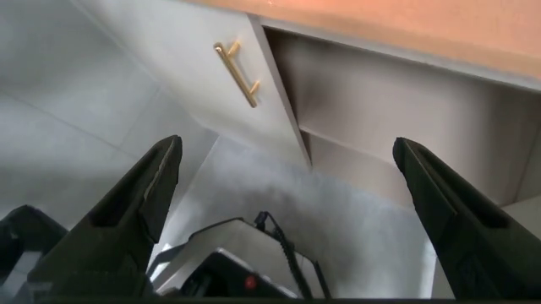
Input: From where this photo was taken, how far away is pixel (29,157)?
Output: About 53.4 centimeters
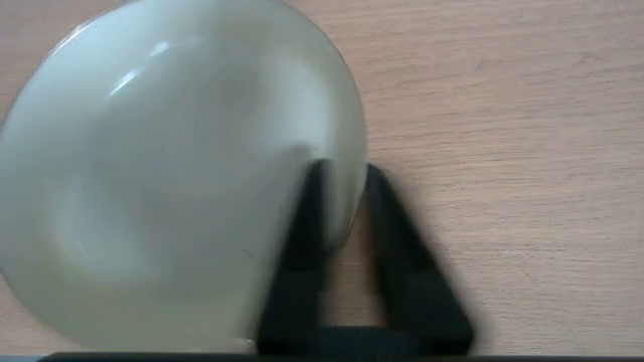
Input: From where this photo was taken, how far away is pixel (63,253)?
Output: About 14.7 centimeters
